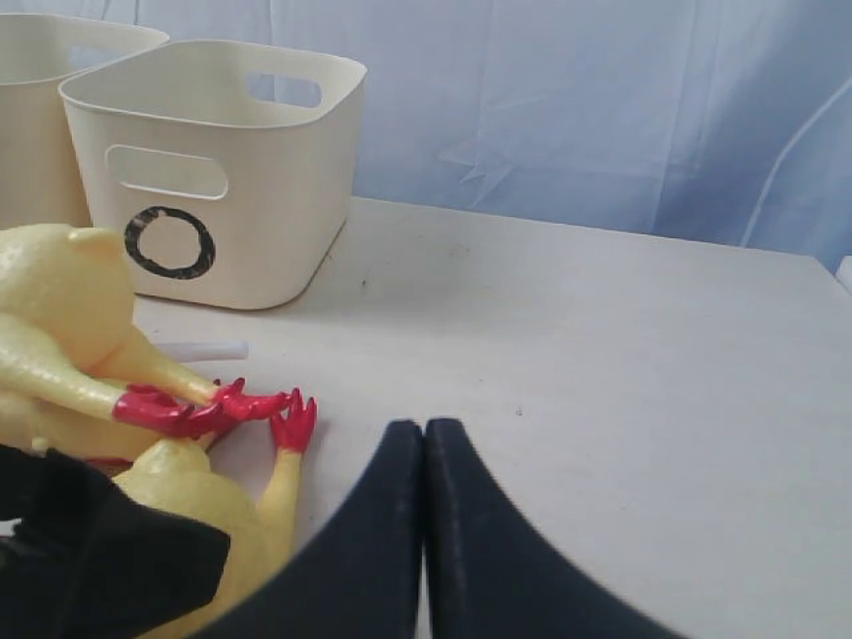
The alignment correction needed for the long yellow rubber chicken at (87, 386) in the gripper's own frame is 15.0 centimeters left and 7.3 centimeters down.
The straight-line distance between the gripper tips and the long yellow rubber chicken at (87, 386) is 23.5 centimeters.
